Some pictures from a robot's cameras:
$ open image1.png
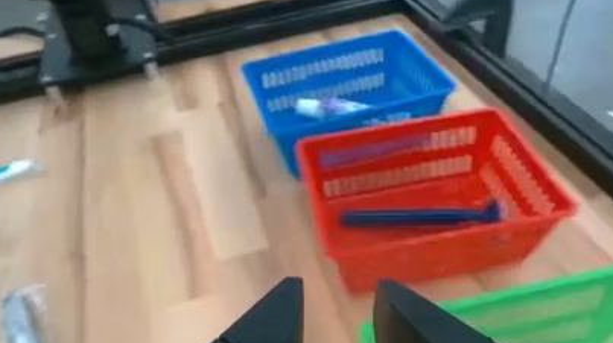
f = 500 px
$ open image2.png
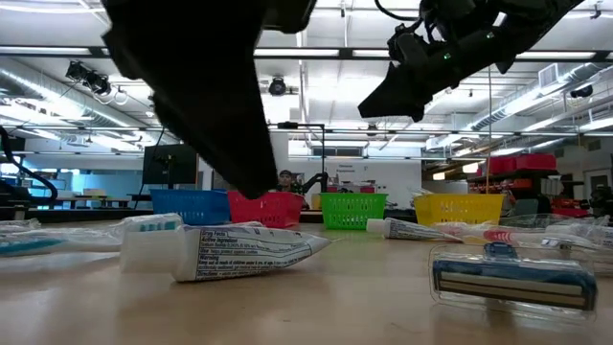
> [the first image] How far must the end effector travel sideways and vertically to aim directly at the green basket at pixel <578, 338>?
right 0.149 m, then down 0.111 m
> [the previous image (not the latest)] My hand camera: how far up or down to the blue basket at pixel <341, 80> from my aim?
up 0.008 m
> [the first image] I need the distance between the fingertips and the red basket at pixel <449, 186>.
0.295 m
